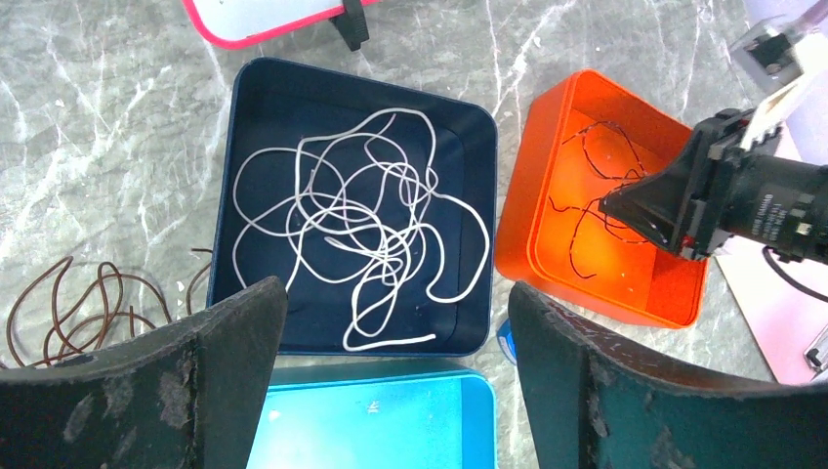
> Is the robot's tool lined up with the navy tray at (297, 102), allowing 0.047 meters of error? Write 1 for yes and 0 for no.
0
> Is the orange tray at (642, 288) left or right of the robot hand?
right
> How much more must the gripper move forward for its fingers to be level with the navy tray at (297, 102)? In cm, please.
20.0 centimeters
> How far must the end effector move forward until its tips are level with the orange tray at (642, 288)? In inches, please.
5.8 inches
